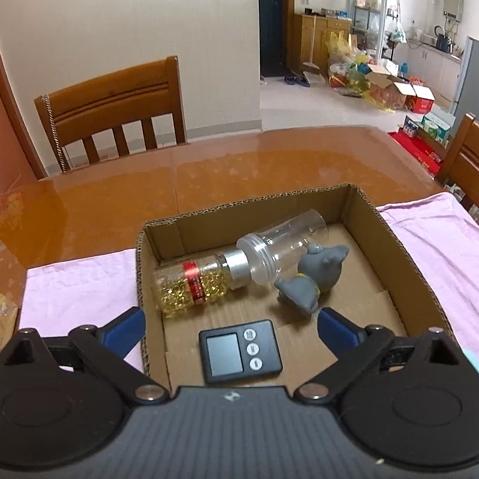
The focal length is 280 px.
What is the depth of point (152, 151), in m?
0.50
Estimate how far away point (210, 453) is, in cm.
4.1
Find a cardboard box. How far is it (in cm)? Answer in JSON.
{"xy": [381, 287], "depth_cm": 27.9}
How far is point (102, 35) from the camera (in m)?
1.24
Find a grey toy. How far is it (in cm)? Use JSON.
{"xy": [319, 267], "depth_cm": 24.6}
